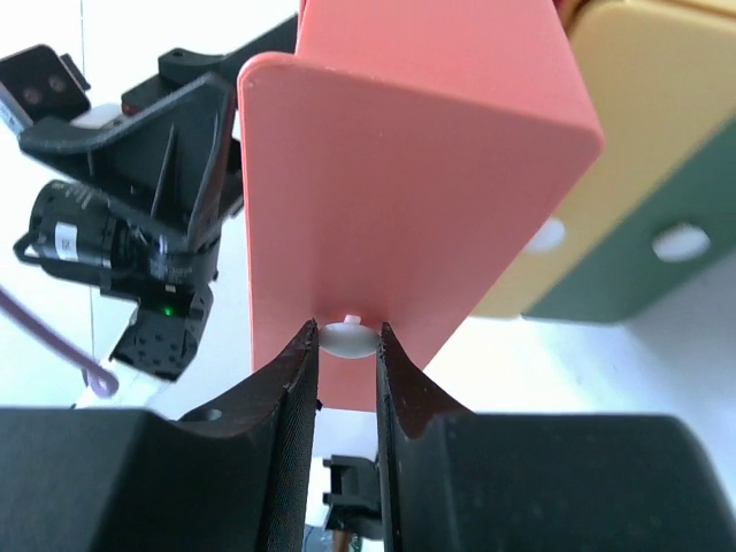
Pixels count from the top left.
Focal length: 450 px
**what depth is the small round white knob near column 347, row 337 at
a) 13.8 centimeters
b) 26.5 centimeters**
a)

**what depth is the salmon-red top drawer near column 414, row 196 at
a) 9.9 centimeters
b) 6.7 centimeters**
a)

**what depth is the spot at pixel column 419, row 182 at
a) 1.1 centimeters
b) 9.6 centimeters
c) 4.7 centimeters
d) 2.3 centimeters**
b)

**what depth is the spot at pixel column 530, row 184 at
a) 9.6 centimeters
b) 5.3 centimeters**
a)

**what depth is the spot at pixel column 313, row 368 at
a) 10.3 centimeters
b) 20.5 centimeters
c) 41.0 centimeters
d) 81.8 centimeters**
a)

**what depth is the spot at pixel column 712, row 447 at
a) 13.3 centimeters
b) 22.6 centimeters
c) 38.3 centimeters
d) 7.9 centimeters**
b)

